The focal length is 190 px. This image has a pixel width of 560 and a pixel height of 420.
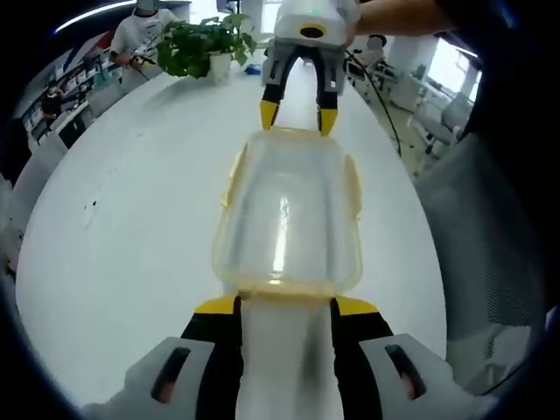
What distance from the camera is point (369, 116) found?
0.427 metres

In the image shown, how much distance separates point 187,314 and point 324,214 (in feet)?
0.640

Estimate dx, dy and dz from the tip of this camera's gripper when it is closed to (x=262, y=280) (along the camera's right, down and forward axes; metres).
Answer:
(-0.021, 0.020, 0.051)

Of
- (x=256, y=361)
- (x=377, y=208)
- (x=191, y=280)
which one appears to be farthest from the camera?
(x=377, y=208)

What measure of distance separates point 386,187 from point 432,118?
182.1 centimetres

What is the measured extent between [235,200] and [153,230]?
119 millimetres

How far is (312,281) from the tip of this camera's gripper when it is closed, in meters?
0.066

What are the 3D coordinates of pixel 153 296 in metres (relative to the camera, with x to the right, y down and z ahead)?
(-0.145, 0.094, 0.149)

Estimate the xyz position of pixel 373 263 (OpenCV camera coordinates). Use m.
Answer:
(0.103, 0.063, 0.195)

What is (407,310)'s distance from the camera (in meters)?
0.161

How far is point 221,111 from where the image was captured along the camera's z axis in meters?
0.372

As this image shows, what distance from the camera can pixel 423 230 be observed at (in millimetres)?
228

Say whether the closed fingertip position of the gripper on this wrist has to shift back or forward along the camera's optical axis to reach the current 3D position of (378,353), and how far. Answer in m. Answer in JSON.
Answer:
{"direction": "back", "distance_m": 0.078}

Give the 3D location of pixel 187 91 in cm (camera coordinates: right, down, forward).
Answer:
(-34.1, -41.2, 47.9)

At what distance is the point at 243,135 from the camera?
0.315 metres

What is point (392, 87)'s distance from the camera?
2.486m

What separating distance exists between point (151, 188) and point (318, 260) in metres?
0.261

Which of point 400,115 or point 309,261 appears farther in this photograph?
point 400,115

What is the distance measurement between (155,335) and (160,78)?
1.233m

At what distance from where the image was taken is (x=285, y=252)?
19.5 centimetres

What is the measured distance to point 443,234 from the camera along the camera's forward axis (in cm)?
22.6

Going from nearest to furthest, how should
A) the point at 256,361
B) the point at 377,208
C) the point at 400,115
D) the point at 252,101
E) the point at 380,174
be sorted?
the point at 256,361, the point at 377,208, the point at 380,174, the point at 252,101, the point at 400,115

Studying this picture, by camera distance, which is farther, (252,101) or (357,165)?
(252,101)

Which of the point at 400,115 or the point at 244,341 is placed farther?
the point at 400,115

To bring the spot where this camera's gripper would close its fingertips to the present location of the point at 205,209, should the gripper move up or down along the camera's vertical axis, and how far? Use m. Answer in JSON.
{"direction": "up", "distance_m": 0.051}

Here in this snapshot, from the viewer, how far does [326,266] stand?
0.189m

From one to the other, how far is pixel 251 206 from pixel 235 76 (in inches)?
25.25
